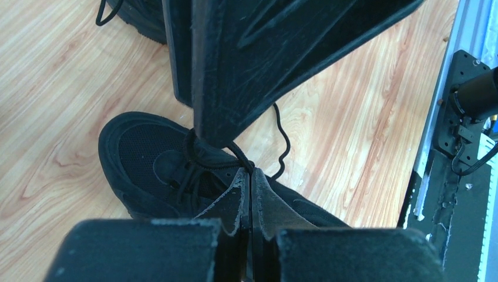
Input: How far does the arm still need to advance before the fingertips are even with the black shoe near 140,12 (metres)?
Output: About 0.190 metres along the axis.
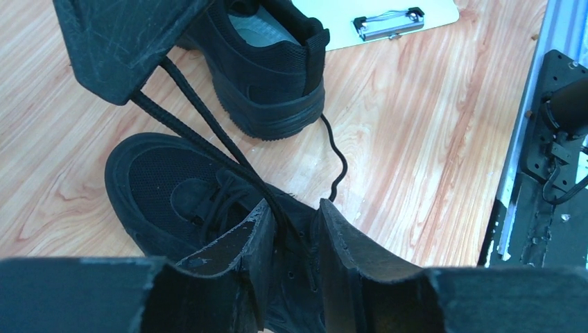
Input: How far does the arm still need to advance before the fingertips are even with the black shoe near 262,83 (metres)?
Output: About 0.112 metres along the axis.
